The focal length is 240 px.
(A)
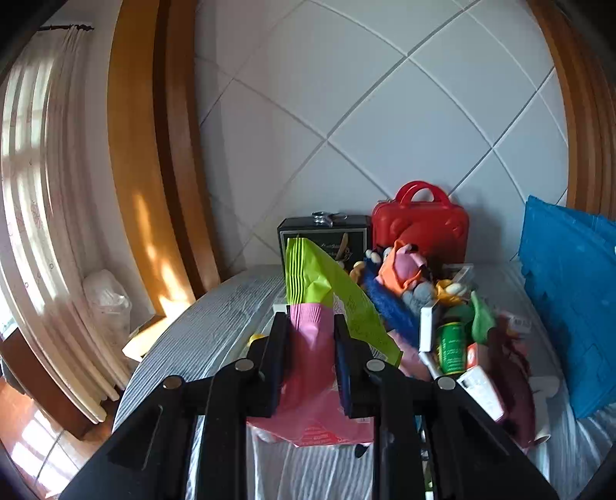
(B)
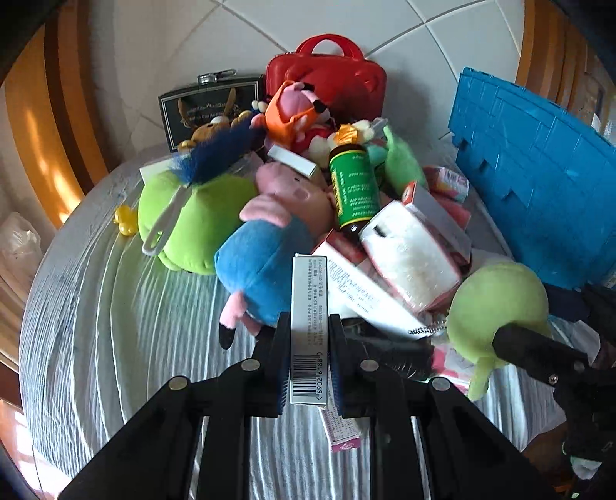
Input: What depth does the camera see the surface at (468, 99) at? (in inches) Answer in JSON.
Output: {"answer_in": 14.5}
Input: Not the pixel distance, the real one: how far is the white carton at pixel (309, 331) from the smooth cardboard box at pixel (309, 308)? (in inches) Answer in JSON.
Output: {"answer_in": 0.5}
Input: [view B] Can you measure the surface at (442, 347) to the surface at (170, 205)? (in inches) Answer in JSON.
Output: {"answer_in": 11.8}
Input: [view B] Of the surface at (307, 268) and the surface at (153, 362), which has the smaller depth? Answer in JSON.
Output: {"answer": "surface at (307, 268)"}
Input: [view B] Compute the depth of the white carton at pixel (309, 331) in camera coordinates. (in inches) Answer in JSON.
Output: {"answer_in": 4.3}
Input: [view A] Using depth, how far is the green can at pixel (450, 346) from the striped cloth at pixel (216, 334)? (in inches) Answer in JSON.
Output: {"answer_in": 20.6}
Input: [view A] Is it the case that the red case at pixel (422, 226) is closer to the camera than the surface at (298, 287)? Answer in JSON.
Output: {"answer": false}
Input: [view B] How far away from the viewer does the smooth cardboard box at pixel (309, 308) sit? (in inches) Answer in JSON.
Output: {"answer_in": 4.5}
